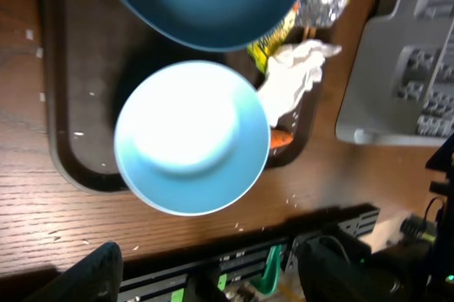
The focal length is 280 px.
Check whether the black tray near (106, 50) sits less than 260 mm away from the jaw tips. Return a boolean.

true

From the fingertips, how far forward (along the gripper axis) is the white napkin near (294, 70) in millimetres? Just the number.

246

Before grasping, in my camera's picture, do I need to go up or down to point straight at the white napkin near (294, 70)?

up

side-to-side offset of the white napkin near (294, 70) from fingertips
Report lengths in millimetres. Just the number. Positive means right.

+91

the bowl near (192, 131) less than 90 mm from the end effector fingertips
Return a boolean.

false

